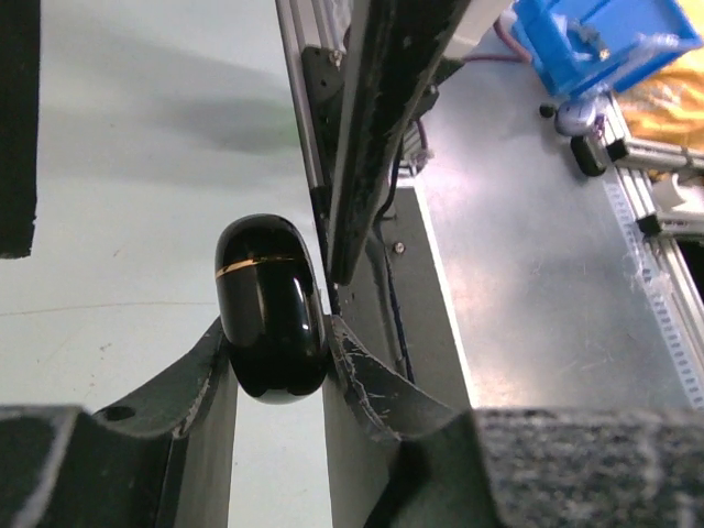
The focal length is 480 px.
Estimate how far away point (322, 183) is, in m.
0.452
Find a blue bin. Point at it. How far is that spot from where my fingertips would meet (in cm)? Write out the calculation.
Where the fingertips would meet: pixel (284, 325), depth ≈ 14.9 cm
Blue bin: pixel (602, 43), depth ≈ 75.7 cm
Forward = object depth - fingertip depth = 75.7 - 14.9 = 60.8 cm
Right of the fingertips ≈ 50.7 cm
Down from the fingertips ≈ -37.6 cm
Total distance = sqrt(forward^2 + right^2 + down^2) = sqrt(60.8^2 + 50.7^2 + (-37.6)^2) = 87.6 cm
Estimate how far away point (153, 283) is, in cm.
35.5
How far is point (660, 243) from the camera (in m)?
0.659
